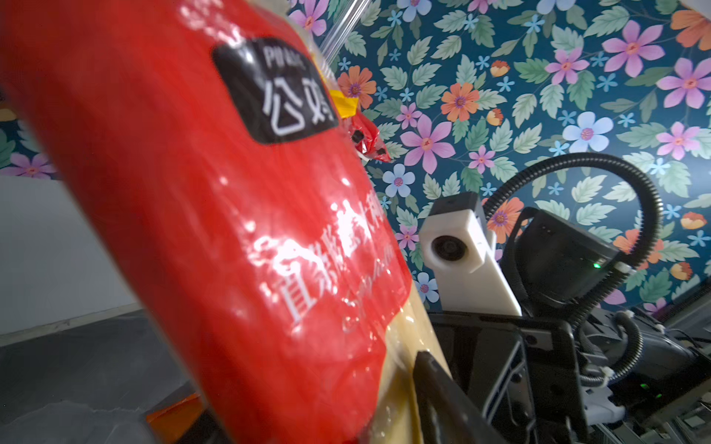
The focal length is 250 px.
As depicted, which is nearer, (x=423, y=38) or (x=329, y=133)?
(x=329, y=133)

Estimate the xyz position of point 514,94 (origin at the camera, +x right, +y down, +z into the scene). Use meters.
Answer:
(0.414, -0.295, 0.600)

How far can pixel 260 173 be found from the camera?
0.054 m

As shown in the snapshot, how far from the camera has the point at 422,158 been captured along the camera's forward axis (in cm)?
68.9

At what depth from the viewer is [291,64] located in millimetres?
66

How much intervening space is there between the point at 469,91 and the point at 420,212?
0.312 meters

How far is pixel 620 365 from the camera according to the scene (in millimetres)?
238

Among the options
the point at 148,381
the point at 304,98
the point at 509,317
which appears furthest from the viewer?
the point at 148,381

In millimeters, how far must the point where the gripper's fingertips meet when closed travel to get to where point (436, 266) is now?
94

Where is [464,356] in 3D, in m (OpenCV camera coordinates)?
(0.078, 0.081, 0.160)

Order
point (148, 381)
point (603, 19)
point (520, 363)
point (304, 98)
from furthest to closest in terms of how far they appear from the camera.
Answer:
point (603, 19), point (148, 381), point (520, 363), point (304, 98)

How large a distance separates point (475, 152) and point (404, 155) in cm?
18.0

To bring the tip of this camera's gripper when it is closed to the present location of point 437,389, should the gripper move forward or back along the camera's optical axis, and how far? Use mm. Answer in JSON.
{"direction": "back", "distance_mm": 21}

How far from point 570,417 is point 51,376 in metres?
0.448

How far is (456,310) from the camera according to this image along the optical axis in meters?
0.186

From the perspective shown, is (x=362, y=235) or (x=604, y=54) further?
(x=604, y=54)

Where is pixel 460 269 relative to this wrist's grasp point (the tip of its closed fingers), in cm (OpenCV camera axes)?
(7.4, -2.3, 6.2)

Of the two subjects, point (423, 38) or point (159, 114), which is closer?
point (159, 114)

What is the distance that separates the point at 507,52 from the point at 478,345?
706mm

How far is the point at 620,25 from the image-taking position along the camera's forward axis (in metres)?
0.527

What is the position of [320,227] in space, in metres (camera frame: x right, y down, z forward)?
(-0.006, 0.001, 0.066)

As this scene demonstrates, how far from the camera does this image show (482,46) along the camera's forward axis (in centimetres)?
60.4

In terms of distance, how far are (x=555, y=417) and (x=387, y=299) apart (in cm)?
15.3

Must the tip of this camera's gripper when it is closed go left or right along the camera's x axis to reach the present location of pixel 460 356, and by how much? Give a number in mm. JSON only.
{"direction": "right", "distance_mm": 75}

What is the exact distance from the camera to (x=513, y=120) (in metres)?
0.608

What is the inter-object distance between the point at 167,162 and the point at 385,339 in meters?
0.073

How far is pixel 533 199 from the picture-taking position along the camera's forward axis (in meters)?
0.619
